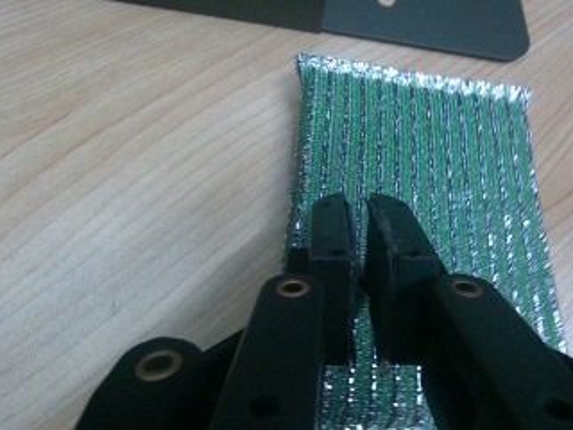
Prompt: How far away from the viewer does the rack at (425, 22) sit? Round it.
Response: 7in

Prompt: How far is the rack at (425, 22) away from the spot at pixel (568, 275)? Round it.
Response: 5in

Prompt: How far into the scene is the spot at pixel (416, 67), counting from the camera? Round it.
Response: 7in

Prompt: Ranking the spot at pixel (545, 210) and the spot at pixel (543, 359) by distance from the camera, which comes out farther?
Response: the spot at pixel (545, 210)

